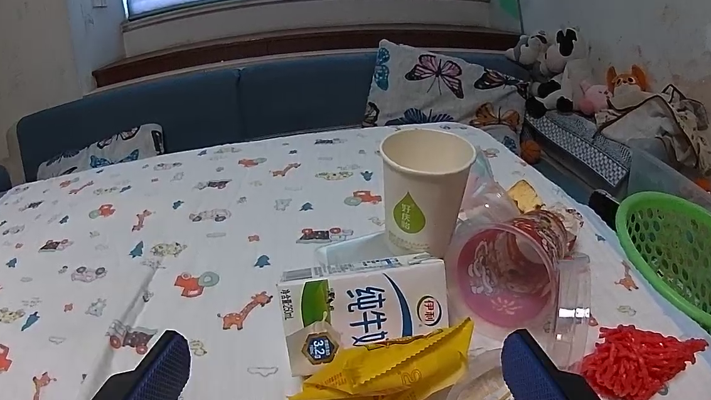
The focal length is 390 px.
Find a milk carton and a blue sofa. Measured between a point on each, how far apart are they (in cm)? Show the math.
Milk carton: pixel (361, 312), depth ~ 23.5 cm
Blue sofa: pixel (243, 99), depth ~ 131.0 cm
Offset across the image ~ 62.4 cm
Depth offset = 131.0 - 23.5 = 107.5 cm
Distance = sqrt(offset across the image**2 + depth offset**2) = sqrt(62.4**2 + 107.5**2) = 124.3 cm
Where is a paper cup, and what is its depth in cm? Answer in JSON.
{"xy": [425, 187], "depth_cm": 23.8}
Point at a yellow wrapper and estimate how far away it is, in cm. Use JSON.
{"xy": [393, 370], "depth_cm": 17.7}
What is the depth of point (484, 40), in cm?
158.1
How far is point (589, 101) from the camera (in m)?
1.086
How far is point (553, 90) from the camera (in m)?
1.225
